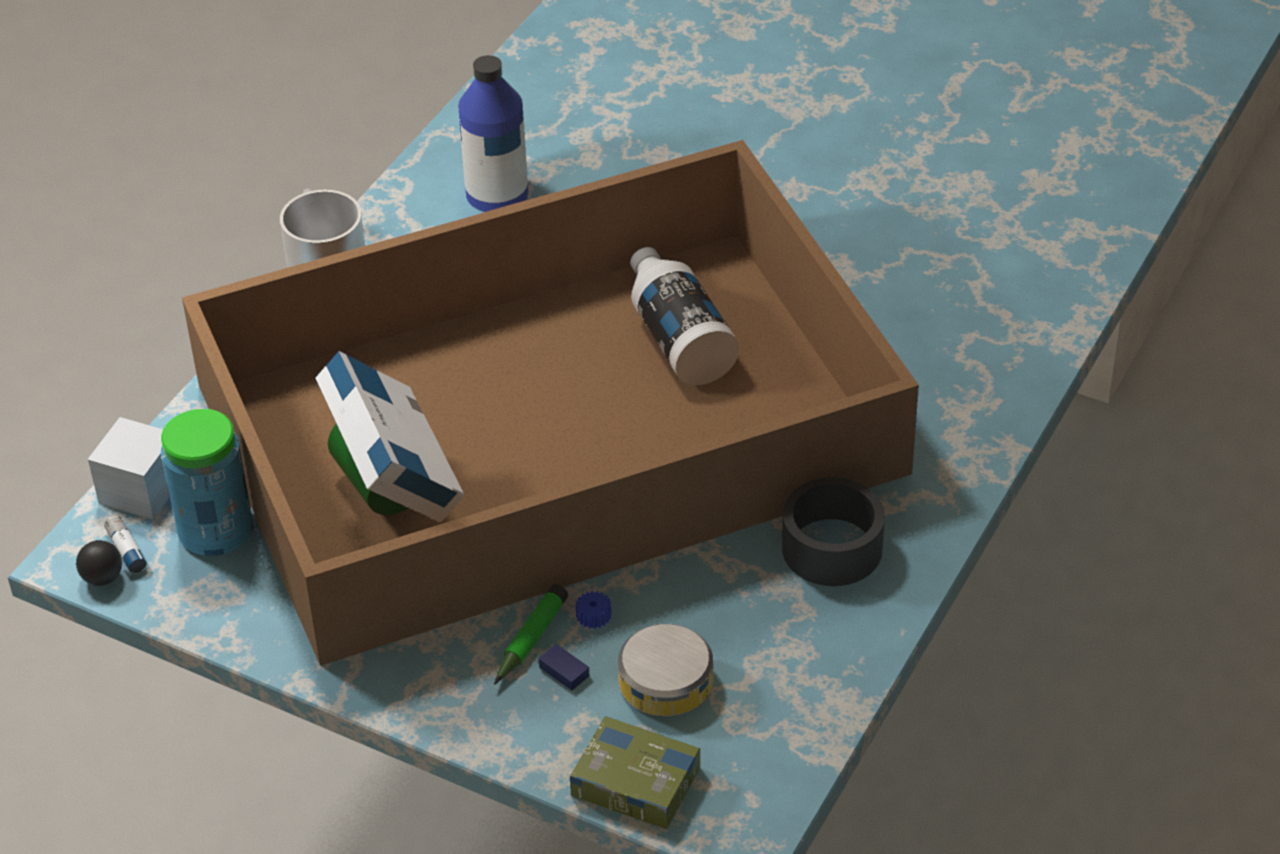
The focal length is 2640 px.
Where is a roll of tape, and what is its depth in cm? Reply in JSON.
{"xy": [835, 506], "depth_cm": 249.6}
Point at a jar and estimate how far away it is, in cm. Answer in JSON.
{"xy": [206, 482], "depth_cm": 241.5}
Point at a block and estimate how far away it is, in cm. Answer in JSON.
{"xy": [564, 667], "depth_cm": 236.9}
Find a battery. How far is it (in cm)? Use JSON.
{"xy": [125, 544], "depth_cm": 248.0}
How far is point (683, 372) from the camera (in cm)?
261.5
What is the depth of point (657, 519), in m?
2.444
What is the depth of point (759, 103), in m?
2.964
